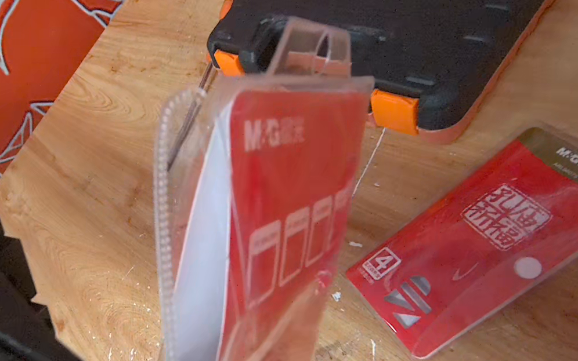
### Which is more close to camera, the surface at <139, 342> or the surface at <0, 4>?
the surface at <139, 342>

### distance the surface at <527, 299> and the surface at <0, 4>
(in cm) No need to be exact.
~76 centimetres

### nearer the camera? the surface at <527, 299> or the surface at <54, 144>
the surface at <527, 299>

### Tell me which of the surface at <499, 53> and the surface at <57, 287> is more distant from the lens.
the surface at <57, 287>

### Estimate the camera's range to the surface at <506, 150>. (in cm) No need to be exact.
~34 centimetres

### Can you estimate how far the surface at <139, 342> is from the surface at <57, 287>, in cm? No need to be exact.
~16 centimetres

